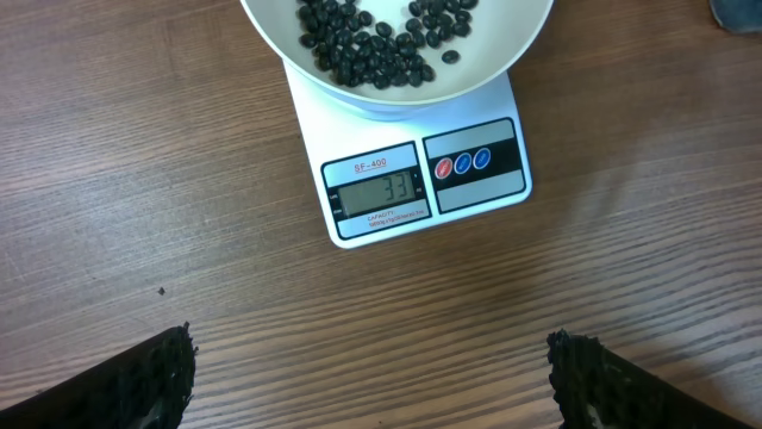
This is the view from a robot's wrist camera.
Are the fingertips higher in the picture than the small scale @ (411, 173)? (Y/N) N
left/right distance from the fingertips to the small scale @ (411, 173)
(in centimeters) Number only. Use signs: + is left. -2.1
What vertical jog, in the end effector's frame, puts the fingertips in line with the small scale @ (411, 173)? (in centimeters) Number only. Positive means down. 2.1
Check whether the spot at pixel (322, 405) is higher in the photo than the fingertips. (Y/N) N
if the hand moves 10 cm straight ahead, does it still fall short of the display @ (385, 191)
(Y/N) Y
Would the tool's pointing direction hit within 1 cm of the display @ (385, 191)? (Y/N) N
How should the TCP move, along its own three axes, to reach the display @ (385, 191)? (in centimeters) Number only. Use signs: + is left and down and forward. (-0.2, 3.2, 18.0)
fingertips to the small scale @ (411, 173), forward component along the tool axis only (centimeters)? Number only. 18.6
